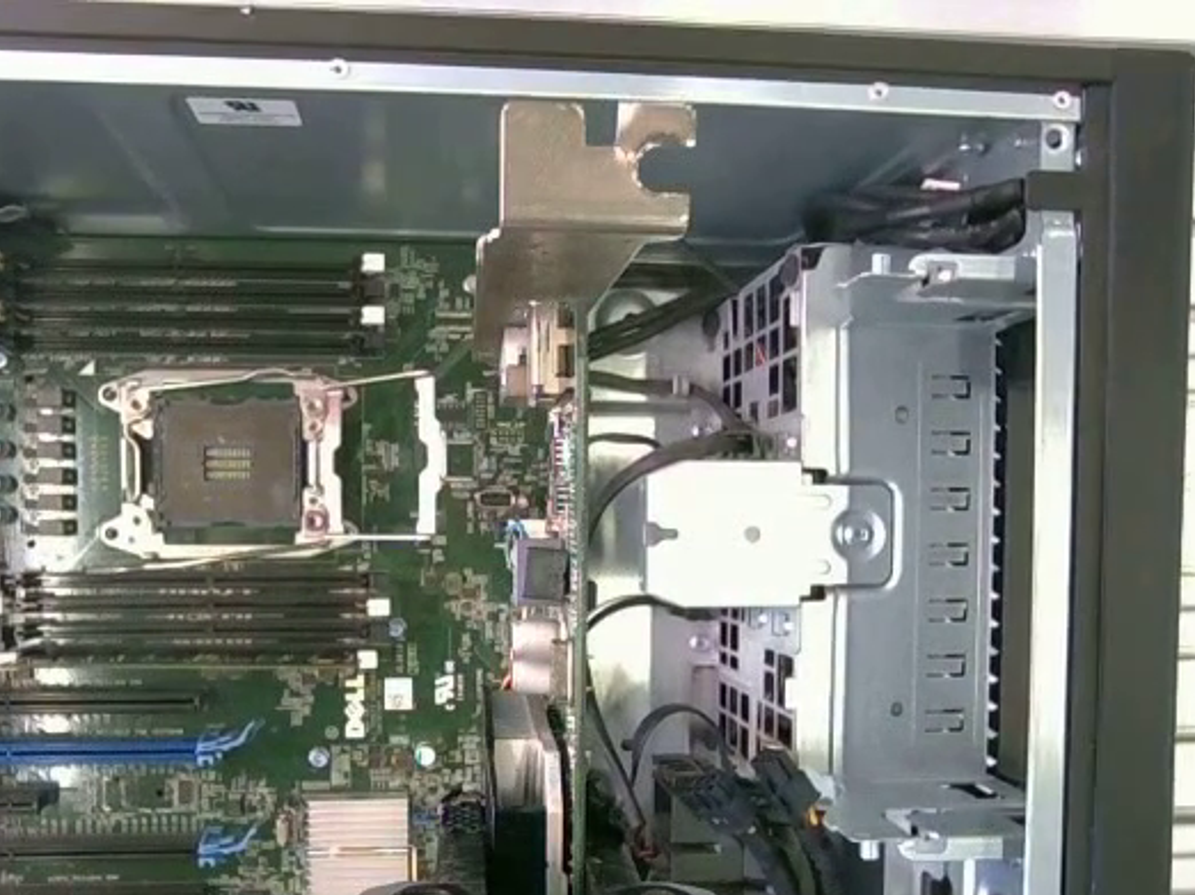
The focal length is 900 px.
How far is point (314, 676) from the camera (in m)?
0.37
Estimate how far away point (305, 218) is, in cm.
34.5
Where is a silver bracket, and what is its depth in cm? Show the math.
Location: (740, 532)
Edges: (646, 534), (889, 534)
Size in pixels = 889 − 646 = 243 px
Real size ≈ 8.3 cm
Distance = focal length × real size ÷ size in pixels = 900 × 8.3 ÷ 243 = 30.7 cm
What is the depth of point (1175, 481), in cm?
23.8
